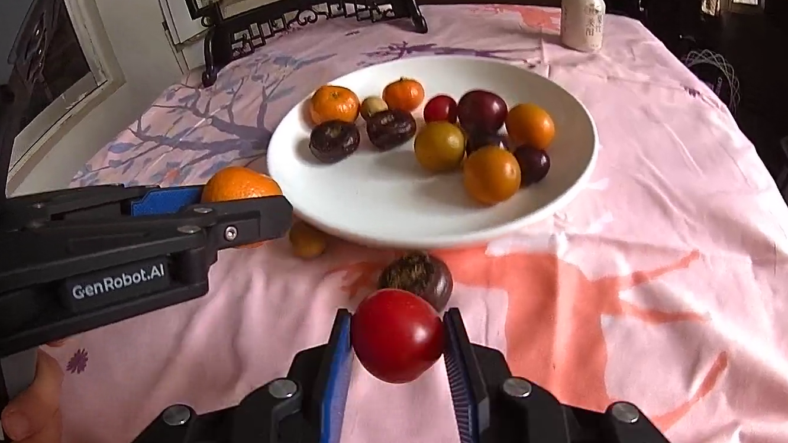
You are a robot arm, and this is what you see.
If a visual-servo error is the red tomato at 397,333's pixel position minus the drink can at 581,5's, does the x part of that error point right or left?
left
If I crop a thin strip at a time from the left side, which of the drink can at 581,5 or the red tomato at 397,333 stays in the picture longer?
the drink can
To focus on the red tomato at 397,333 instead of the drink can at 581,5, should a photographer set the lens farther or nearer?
nearer
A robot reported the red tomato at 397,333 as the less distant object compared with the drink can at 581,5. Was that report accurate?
yes
